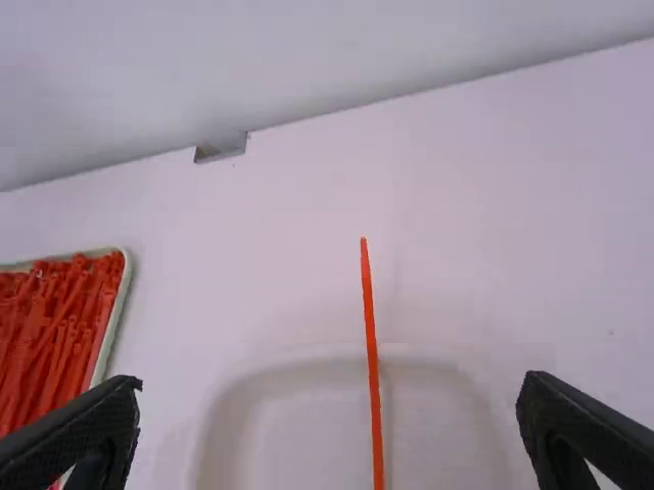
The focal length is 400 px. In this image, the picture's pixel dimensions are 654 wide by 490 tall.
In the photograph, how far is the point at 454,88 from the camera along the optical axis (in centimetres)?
39.8

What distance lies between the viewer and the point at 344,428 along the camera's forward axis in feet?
0.873

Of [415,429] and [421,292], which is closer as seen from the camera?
[415,429]

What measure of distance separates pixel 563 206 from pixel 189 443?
1.027ft

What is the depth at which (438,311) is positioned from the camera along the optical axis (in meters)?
0.291

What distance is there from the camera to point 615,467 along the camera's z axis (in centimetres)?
6.4

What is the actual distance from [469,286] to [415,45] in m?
0.244

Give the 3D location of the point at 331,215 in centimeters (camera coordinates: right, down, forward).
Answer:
(0.3, -3.0, 36.2)

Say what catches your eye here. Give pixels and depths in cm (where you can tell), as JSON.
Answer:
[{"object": "cable tie", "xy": [371, 357]}, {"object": "white bowl", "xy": [277, 418], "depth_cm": 28.3}]

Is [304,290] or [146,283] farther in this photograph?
[146,283]

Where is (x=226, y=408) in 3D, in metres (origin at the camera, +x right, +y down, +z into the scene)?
(-0.068, 0.107, 0.268)

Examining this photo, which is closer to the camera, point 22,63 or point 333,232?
point 333,232

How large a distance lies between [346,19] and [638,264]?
30.9 centimetres

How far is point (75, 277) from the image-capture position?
0.393 meters

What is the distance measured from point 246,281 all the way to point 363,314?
0.111m

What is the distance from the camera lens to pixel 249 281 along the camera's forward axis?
35.2 centimetres

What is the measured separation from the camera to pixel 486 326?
0.276m

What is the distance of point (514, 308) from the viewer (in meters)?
0.276
